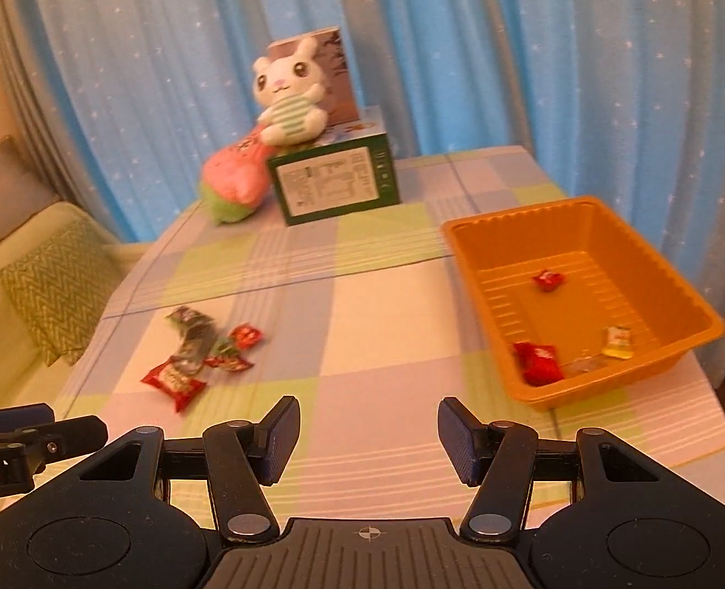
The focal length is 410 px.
Along the camera's viewing axis, the point at (418, 311) is 46.8 centimetres out.
How much farther the point at (464, 173) is than the point at (534, 194) from the camera: 11.7 centimetres.
Ranking the point at (263, 189) and the point at (171, 92) by depth, the farther comes out as the point at (171, 92).
The depth at the point at (174, 367) is 43.0 centimetres.
The point at (418, 311) lies at a distance from the point at (263, 189) of about 41.8 centimetres.
The range from the camera to the point at (154, 316) is 58.7 centimetres.
In the real scene, the point at (171, 92) and the point at (464, 173) are separated by 88.1 centimetres, point to point.
